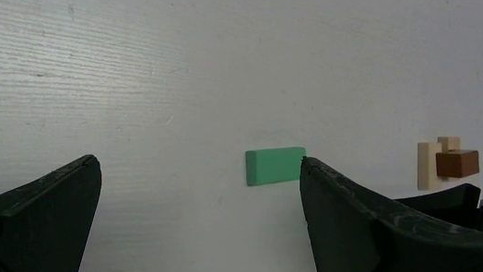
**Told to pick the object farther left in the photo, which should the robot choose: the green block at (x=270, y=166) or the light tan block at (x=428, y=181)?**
the green block

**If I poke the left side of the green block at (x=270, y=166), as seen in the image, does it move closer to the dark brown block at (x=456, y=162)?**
yes

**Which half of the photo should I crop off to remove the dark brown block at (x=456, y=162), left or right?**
right

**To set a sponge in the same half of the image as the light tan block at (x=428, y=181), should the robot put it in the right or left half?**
right

